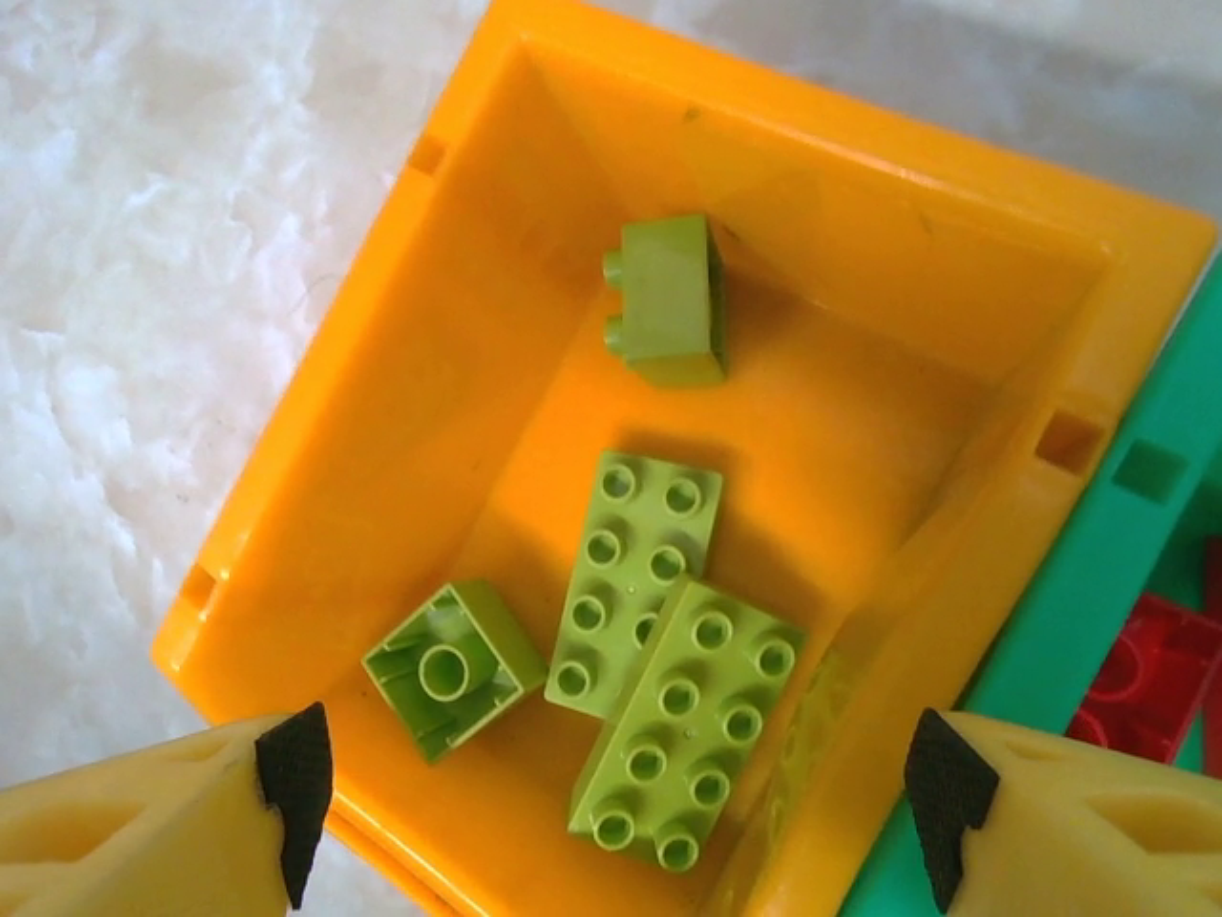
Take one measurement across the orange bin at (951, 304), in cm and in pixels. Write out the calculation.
Physical size ≈ 11.9 cm
Opposite edges: (334, 307), (982, 650)
Size in pixels = √((982 − 334)² + (650 − 307)²) = 733 px
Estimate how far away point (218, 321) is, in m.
0.243
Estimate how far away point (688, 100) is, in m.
0.121
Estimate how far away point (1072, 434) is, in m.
0.100
